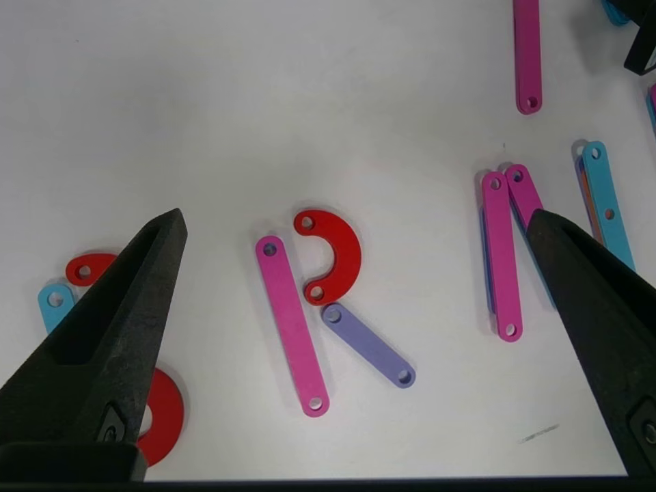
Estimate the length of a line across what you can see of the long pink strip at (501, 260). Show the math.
Real size ≈ 13.0 cm
Opposite edges: (493, 172), (510, 341)
Apparent size = √((510 − 493)² + (341 − 172)²) = 170 px
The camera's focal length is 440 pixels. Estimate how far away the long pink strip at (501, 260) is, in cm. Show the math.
Distance from the camera = focal length × real size ÷ apparent size = 440 × 13.0 ÷ 170 = 33.6 cm
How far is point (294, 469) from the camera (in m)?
0.32
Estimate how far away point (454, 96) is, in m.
0.34
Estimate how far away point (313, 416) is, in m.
0.31
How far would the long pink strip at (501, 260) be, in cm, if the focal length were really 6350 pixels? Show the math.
Distance from the camera = focal length × real size ÷ apparent size = 6350 × 13.0 ÷ 170 = 485.6 cm
